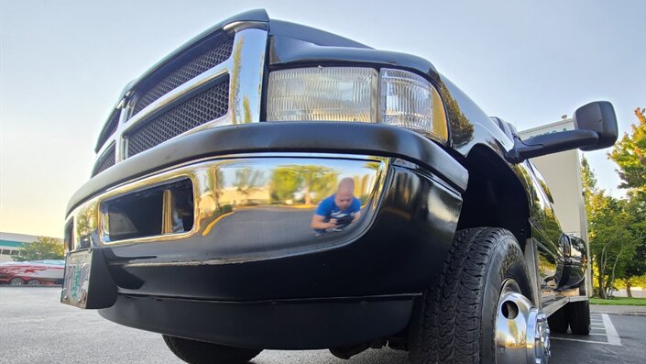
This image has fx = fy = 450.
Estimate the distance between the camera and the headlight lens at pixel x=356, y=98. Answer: 1.23 m
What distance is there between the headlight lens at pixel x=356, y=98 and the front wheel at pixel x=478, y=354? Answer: 0.81 m
